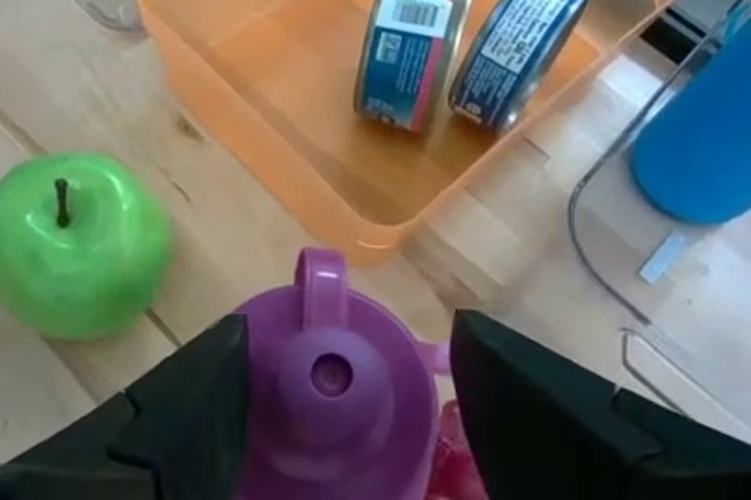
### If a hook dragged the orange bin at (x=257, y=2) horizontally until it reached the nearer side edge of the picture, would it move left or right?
left

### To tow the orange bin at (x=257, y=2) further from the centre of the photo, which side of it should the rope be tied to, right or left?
left

